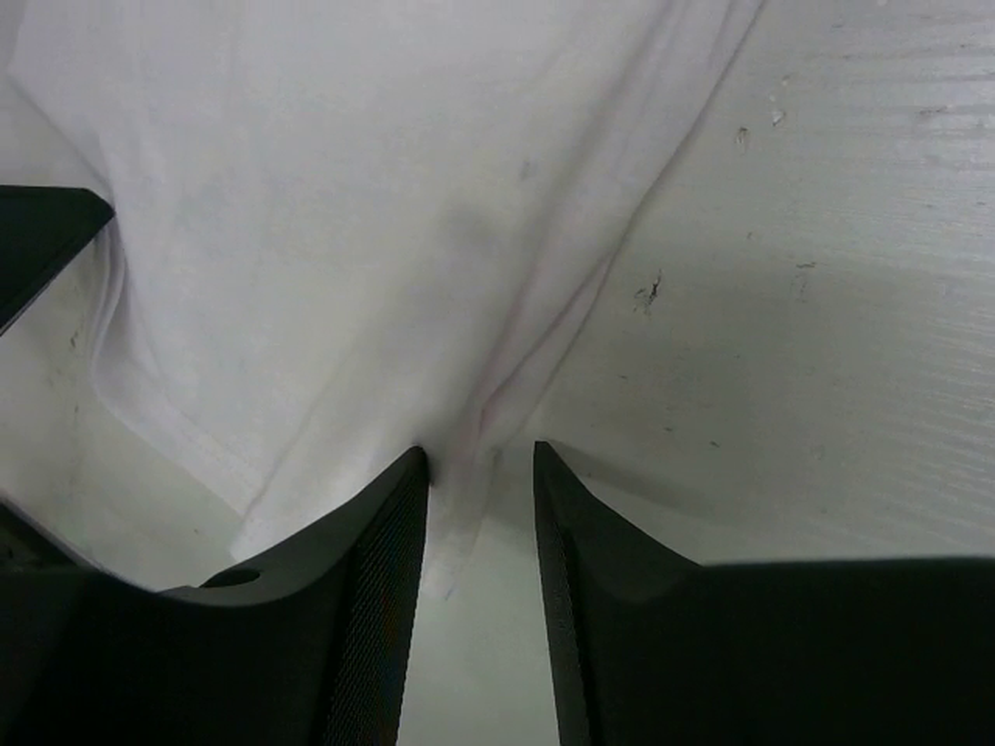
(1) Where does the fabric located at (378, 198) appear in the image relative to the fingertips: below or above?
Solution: above
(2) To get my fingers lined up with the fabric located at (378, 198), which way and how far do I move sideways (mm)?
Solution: left by 27
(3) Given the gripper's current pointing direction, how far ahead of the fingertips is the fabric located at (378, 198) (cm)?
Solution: 6.2
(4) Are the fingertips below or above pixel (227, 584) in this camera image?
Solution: above
